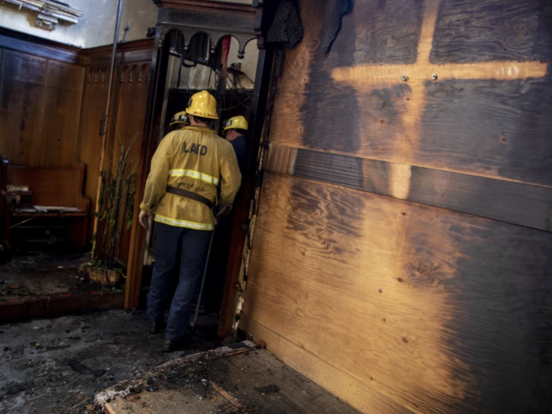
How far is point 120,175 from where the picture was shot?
207 inches

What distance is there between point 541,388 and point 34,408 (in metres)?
3.15

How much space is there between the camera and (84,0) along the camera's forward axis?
6.97 metres

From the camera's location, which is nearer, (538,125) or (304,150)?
(538,125)

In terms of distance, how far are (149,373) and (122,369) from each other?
649 mm

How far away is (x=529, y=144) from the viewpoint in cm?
231

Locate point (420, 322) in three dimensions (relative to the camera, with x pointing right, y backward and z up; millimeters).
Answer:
(908, -2680, -728)

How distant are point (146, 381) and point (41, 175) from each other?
466 centimetres

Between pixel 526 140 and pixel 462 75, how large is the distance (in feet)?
1.83

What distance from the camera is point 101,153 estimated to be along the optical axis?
620 centimetres

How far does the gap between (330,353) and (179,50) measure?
3652 mm

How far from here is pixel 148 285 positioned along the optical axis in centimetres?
545

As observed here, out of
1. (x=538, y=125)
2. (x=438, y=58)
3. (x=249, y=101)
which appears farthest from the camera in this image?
(x=249, y=101)

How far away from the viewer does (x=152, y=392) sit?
2.87m

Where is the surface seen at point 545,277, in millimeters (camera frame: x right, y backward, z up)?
(1415, -2235, -369)

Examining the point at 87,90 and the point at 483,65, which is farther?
the point at 87,90

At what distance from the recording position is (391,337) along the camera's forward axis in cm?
283

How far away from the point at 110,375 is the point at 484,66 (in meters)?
3.50

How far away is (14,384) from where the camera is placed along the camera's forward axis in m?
3.19

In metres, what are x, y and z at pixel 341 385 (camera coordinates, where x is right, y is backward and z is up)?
(0.48, -3.10, -1.29)

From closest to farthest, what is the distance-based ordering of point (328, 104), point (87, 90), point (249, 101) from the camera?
1. point (328, 104)
2. point (249, 101)
3. point (87, 90)

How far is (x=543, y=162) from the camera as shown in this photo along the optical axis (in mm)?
2260

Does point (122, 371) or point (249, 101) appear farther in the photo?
point (249, 101)
